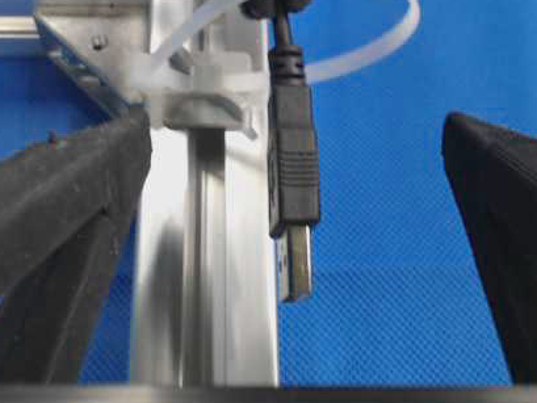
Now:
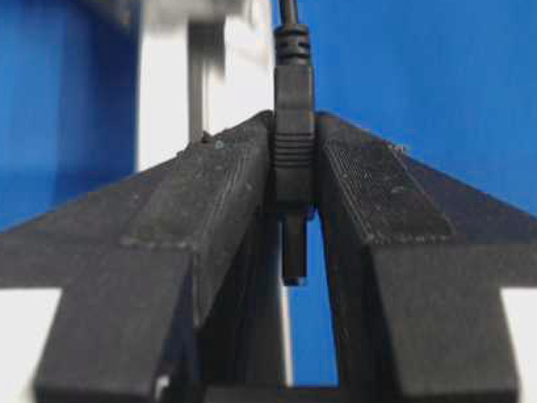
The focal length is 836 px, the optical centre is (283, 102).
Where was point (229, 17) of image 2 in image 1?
[230, 129]
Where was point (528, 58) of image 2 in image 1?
hidden
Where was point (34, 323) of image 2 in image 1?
out of view
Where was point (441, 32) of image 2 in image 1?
[432, 137]
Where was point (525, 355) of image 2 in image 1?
out of view
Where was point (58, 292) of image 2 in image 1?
out of view
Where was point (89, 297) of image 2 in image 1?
on the gripper
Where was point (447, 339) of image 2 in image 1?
on the gripper
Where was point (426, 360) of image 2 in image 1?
on the gripper
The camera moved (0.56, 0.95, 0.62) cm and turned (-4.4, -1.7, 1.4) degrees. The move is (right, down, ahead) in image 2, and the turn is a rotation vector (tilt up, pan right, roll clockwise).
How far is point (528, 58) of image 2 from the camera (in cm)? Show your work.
In image 1: hidden, so can't triangulate
Depth by eye ≈ 21.9 cm
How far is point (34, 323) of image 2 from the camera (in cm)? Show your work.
In image 1: out of view, so can't triangulate
Depth by eye ≈ 6.7 cm
